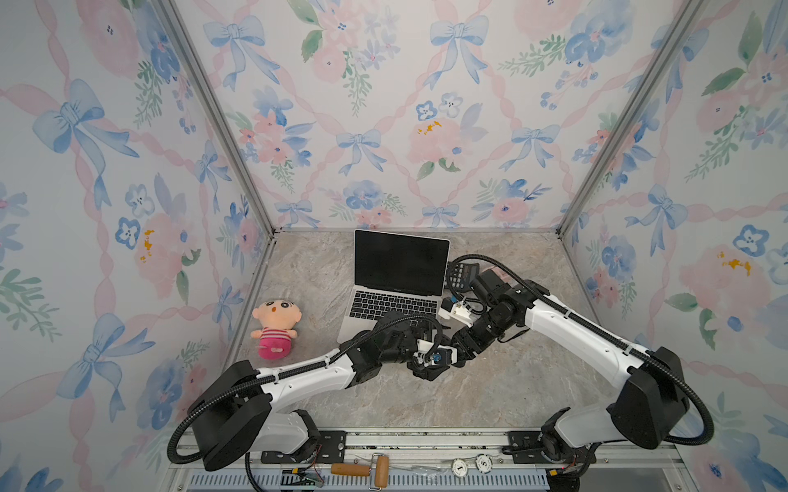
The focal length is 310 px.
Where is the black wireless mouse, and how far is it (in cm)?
(429, 372), 69.6 cm
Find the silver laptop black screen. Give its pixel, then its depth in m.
(411, 285), 1.037 m
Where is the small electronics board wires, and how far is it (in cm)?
(308, 474), 72.9 cm
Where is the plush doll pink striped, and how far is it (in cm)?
(278, 319), 89.8 cm
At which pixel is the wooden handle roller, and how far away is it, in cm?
(379, 465), 71.5 cm
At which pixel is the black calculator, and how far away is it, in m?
(462, 274), 1.061 m
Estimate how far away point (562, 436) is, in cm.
63.4
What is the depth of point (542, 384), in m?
0.855
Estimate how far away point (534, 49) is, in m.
0.789
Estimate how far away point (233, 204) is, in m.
1.010
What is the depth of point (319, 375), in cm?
52.9
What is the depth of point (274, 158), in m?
1.020
